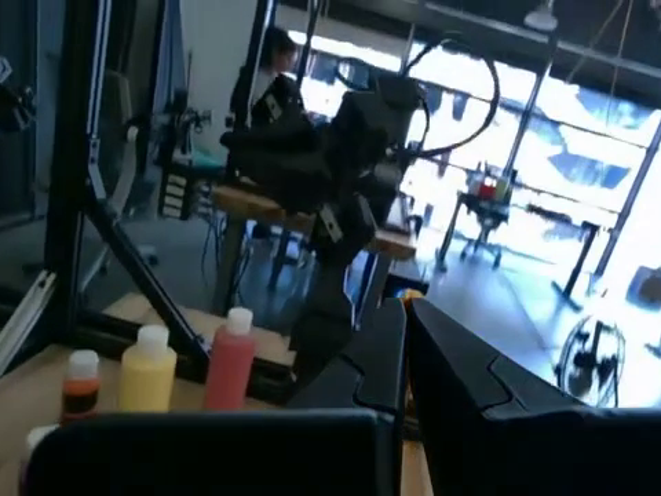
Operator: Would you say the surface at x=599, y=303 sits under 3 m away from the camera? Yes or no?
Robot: No.
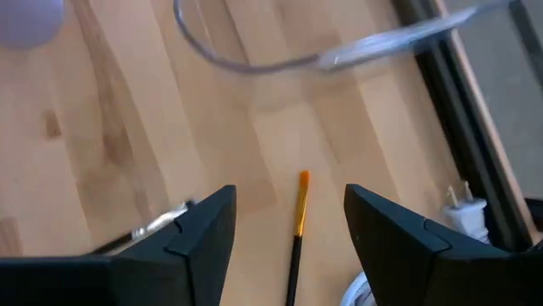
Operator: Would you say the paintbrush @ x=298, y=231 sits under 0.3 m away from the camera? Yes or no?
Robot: Yes.
